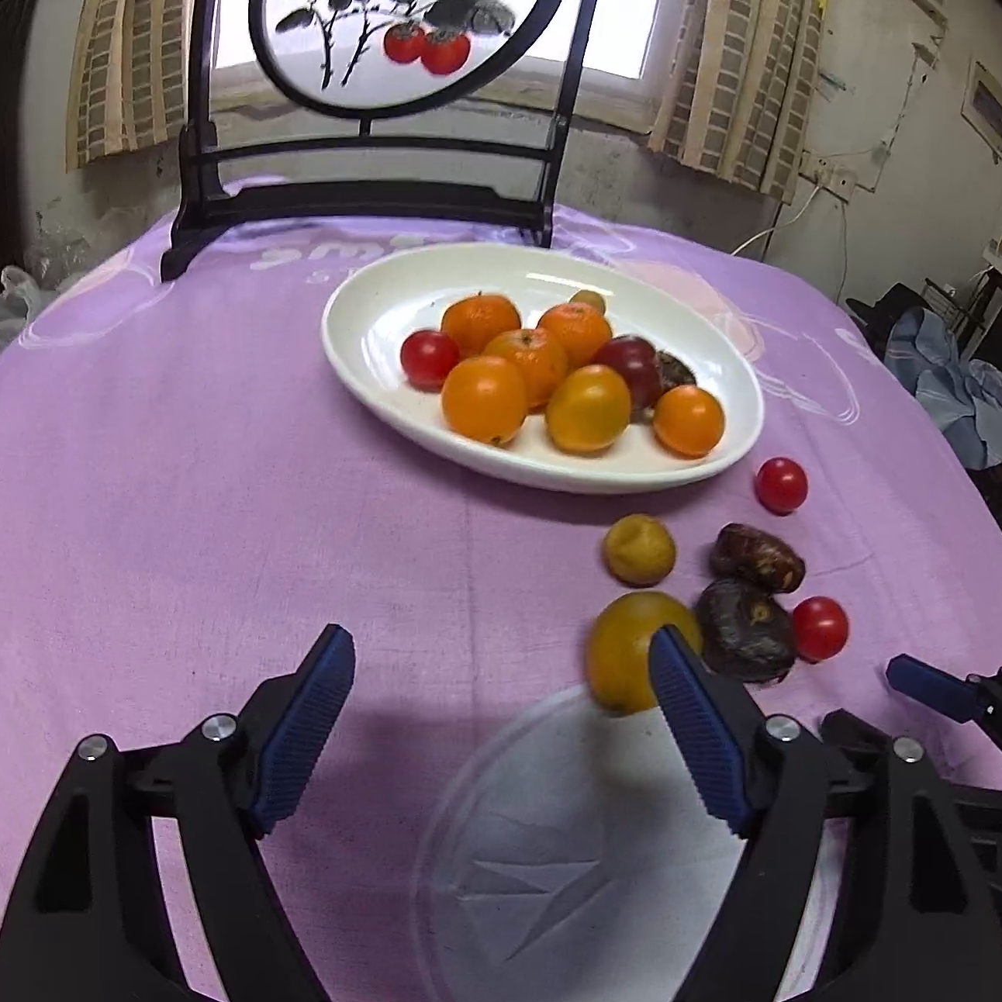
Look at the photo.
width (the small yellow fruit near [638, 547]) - 29 mm.
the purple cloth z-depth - 168 mm.
